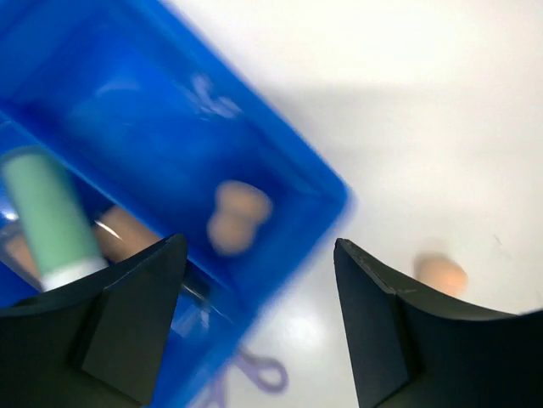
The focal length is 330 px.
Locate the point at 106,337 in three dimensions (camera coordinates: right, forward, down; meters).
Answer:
(-0.040, 0.081, 0.032)

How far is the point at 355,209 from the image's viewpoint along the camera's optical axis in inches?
11.33

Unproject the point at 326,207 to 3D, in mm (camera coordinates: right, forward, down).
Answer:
(34, 210, 0)

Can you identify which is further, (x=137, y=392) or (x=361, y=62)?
(x=361, y=62)

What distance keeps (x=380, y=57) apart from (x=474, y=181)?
0.495 feet

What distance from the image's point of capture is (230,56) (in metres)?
0.248

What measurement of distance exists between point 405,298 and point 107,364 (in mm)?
75

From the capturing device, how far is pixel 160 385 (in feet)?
0.633

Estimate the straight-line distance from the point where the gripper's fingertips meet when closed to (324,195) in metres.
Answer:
0.072

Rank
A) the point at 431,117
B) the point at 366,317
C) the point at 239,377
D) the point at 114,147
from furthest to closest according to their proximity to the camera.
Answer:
the point at 431,117 > the point at 239,377 > the point at 114,147 > the point at 366,317

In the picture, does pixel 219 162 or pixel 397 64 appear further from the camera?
pixel 397 64

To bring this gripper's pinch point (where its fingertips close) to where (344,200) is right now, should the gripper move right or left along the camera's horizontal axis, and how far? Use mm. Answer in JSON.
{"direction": "right", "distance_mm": 48}

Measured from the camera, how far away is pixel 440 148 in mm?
305

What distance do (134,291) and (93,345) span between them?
2.3cm

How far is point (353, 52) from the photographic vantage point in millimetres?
274

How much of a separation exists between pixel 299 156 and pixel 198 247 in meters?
0.114

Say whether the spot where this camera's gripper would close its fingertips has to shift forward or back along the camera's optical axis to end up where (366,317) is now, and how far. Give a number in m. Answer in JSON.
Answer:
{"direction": "back", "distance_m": 0.050}

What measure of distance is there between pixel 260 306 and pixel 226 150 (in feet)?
0.396

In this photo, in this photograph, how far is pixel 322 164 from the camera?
18.7 centimetres

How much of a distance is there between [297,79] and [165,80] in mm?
101

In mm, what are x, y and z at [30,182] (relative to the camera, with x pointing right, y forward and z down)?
(-136, 186, -14)

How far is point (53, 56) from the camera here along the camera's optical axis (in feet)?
0.640

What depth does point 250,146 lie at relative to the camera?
0.248m

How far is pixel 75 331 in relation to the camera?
0.226 feet

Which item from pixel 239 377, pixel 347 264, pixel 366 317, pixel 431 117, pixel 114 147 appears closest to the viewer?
pixel 366 317

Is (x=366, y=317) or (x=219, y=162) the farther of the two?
(x=219, y=162)

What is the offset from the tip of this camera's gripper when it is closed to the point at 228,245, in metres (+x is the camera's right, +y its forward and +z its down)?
(-0.025, 0.096, 0.011)
